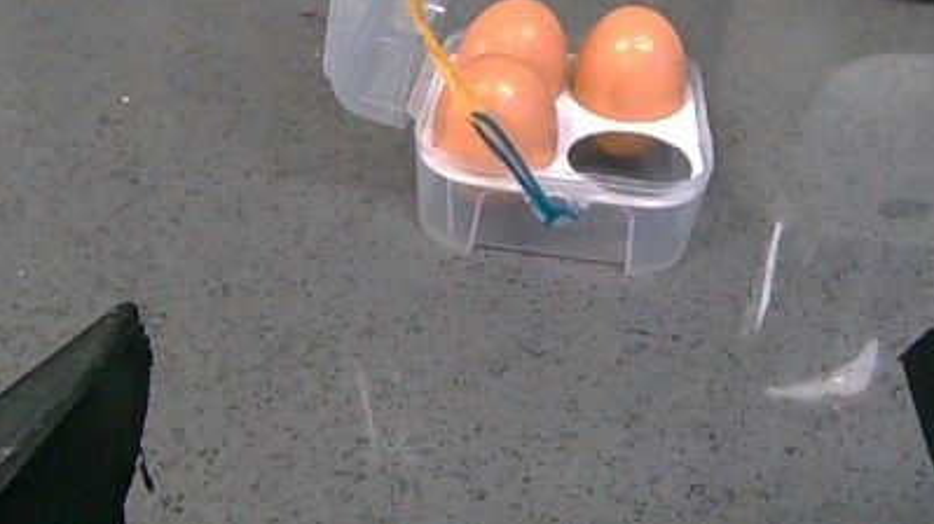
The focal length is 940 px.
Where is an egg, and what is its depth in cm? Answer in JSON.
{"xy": [523, 29], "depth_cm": 33.1}
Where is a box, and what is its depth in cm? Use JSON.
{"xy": [637, 204], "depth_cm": 29.2}
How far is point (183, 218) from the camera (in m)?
0.32
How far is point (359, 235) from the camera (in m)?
0.32
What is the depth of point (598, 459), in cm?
24.6
